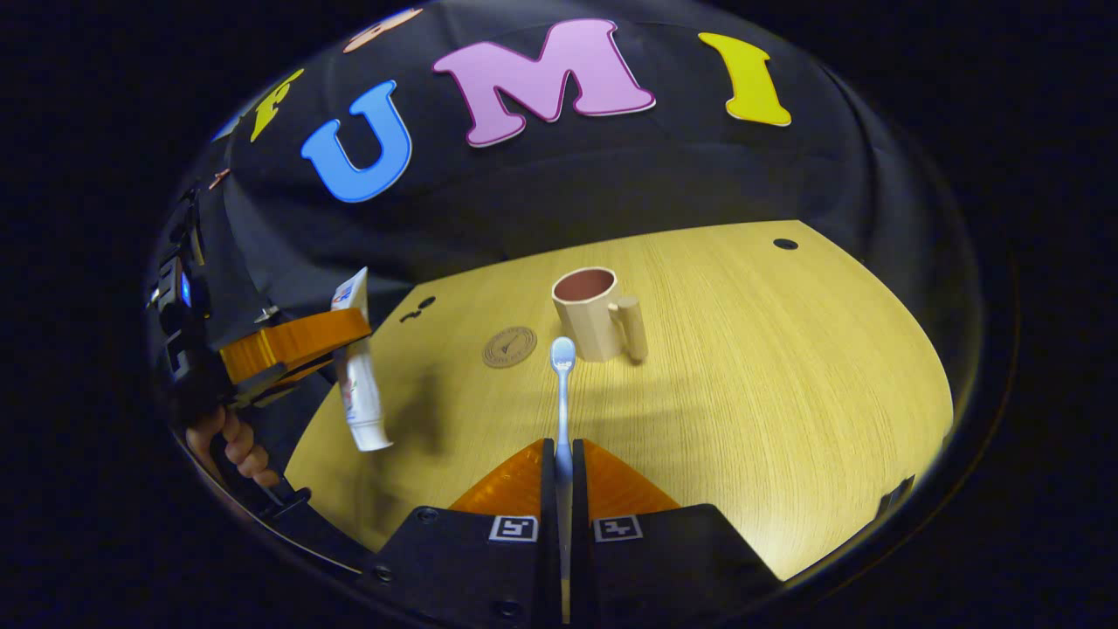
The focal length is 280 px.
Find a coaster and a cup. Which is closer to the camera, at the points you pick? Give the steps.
Coaster: pixel (509, 347), depth ≈ 41.7 cm
Cup: pixel (593, 315), depth ≈ 29.2 cm
Compare the depths: 29.2 < 41.7
Closer: cup
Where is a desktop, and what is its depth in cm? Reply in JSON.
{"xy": [785, 392], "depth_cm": 20.8}
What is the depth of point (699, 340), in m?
0.310
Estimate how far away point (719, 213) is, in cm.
50.1
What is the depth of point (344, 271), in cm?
60.8
